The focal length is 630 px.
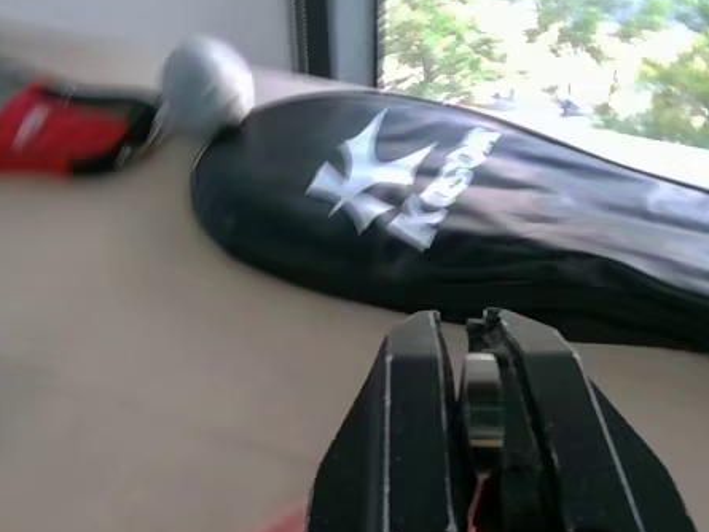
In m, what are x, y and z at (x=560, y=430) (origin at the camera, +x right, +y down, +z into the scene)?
(0.021, 0.017, 0.063)

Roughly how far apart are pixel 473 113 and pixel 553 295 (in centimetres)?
17.1

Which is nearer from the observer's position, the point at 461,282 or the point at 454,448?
the point at 454,448

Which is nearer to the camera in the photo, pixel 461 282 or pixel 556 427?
pixel 556 427

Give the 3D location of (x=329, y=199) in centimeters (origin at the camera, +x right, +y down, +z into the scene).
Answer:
(-1.3, -3.6, 34.4)

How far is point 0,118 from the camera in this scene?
0.448 metres

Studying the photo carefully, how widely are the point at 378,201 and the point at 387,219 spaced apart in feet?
0.052

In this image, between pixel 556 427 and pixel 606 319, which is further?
pixel 606 319

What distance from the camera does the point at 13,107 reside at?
0.454m

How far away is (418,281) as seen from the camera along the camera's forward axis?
0.301 m

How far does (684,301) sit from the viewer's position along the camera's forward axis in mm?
268

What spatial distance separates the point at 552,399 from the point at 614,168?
13.00 inches

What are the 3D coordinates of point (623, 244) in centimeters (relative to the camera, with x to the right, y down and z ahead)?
(13.2, -1.1, 29.8)

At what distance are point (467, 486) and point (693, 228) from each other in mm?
299

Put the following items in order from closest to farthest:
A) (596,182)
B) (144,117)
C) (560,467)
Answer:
(560,467), (596,182), (144,117)

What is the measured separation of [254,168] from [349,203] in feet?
0.231

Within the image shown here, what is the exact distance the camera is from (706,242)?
299 mm

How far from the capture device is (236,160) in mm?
383

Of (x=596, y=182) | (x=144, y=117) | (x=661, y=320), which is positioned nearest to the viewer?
(x=661, y=320)

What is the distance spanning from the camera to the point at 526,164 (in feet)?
1.188

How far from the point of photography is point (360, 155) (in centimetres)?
37.4

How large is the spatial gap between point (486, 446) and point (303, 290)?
0.957ft

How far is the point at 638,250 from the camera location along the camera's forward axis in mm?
294
